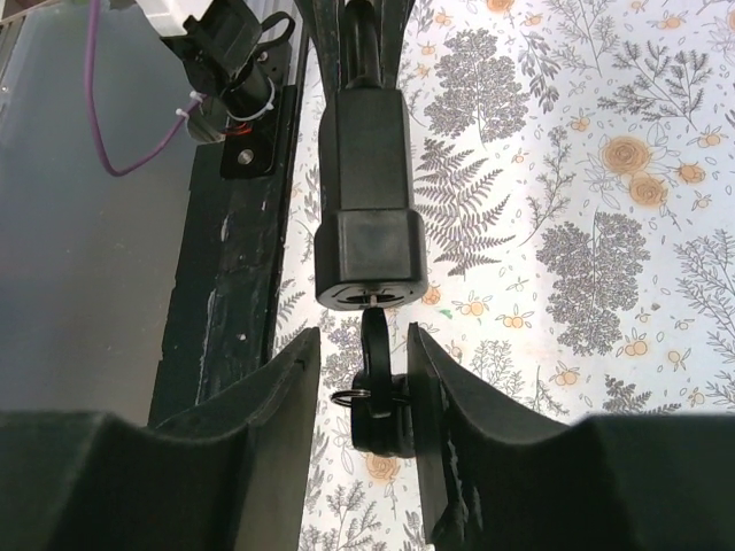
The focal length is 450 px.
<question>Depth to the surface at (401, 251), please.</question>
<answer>3.9 inches or so.</answer>
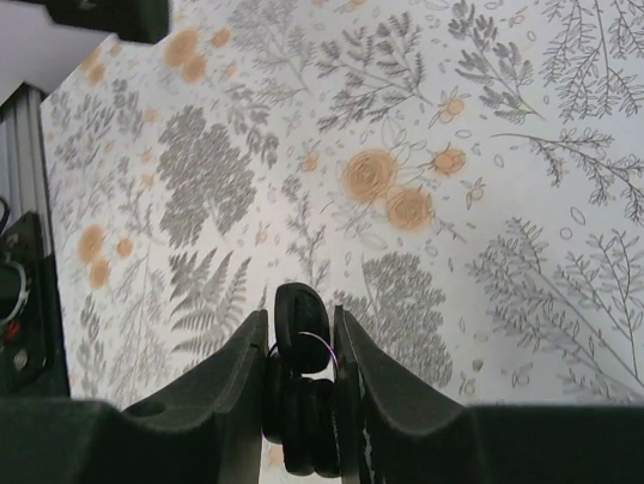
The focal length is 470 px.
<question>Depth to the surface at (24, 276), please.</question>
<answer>19.1 inches or so.</answer>
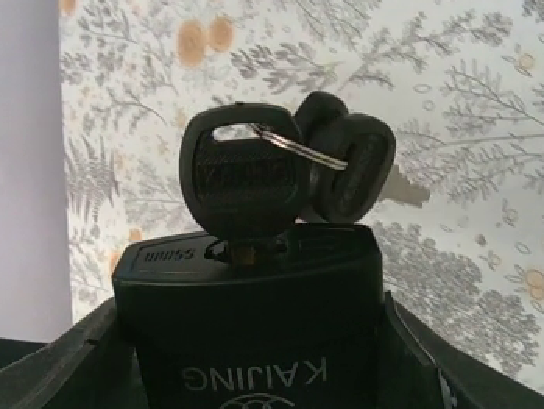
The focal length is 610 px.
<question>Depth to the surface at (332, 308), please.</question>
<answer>4.9 inches or so.</answer>
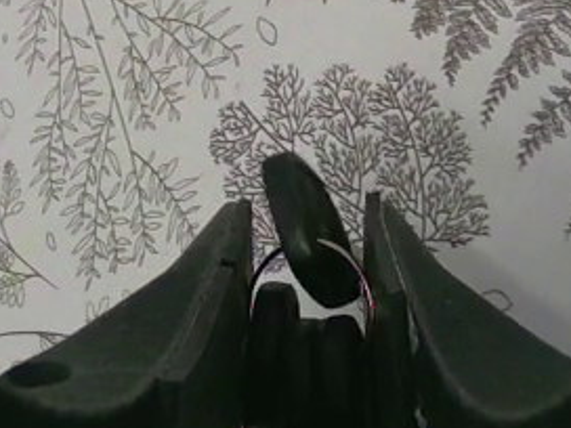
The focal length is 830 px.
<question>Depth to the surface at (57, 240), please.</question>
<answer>9.2 inches or so.</answer>
